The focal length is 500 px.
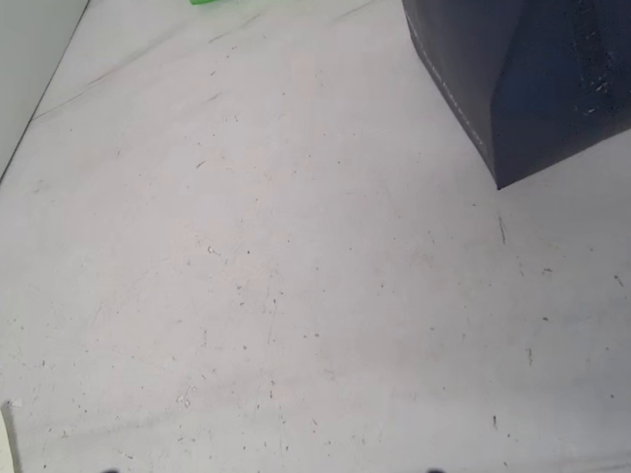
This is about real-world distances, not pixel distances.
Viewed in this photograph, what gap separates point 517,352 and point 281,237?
13.8cm

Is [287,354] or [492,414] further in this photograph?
[287,354]

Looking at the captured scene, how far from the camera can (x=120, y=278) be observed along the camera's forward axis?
331 millimetres

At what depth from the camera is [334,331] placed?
272 mm

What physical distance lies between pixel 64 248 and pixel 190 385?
15.1 cm

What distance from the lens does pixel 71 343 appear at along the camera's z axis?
32.6 cm

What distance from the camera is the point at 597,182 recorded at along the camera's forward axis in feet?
0.844

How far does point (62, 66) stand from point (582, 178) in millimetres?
421

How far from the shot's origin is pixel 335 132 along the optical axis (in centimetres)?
31.5

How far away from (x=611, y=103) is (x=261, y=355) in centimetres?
20.3

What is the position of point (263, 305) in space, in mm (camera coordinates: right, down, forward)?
(-32, 37, 291)

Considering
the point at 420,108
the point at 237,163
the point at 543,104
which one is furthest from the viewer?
the point at 237,163

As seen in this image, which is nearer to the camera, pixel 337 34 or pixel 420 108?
pixel 420 108

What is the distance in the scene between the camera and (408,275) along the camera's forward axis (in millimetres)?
271

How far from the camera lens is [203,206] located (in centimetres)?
32.9

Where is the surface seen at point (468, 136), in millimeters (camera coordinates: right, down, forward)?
(81, -51, 278)

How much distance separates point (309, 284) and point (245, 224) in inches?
2.29

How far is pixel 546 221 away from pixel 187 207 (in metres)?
0.214

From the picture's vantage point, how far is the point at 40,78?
1.384ft

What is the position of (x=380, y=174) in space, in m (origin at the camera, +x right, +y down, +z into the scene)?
(0.036, -0.034, 0.296)

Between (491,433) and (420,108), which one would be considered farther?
(420,108)

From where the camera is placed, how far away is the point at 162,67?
0.389 metres

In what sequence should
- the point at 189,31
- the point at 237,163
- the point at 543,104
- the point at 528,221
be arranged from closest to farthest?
the point at 543,104
the point at 528,221
the point at 237,163
the point at 189,31
